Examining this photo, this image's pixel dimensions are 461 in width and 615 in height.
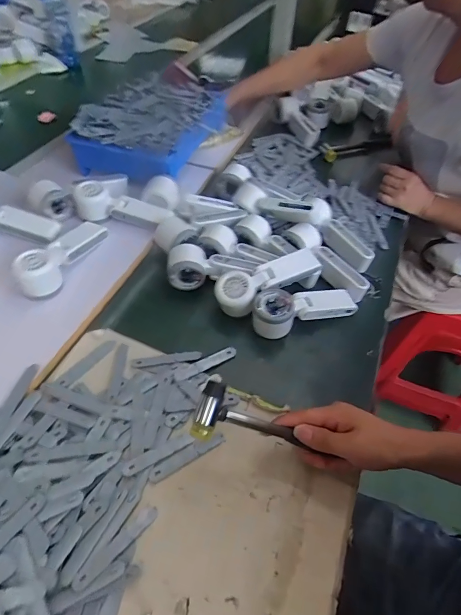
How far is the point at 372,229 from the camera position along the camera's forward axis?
69.1 cm

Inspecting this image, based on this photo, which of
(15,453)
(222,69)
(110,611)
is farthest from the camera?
(222,69)

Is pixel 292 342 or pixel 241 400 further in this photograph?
pixel 292 342

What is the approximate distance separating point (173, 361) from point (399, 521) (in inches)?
15.95

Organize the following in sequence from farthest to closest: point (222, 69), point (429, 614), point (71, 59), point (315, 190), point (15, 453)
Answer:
point (222, 69), point (71, 59), point (315, 190), point (429, 614), point (15, 453)

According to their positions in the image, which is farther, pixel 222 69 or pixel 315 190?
pixel 222 69

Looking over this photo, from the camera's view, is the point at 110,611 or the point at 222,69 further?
the point at 222,69

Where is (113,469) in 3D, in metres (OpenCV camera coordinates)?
(-0.131, 0.182, 0.419)

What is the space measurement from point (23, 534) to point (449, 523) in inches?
44.33

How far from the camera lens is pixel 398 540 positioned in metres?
0.520

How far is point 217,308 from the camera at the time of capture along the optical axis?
569 mm

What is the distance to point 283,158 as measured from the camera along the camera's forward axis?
31.74 inches

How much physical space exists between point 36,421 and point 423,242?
0.801 m

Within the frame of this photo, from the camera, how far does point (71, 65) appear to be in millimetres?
1070

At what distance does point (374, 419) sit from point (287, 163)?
576mm

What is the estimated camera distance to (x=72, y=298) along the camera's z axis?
681 mm

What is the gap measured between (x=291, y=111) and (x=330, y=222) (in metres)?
0.387

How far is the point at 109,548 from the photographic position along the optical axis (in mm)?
374

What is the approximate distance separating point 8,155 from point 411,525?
1264mm

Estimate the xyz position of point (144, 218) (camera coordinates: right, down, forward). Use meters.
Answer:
(-0.146, -0.150, 0.632)

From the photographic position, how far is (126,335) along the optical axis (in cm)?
54.5

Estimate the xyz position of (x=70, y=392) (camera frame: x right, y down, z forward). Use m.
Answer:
(-0.201, 0.107, 0.469)

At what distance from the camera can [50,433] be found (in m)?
0.426
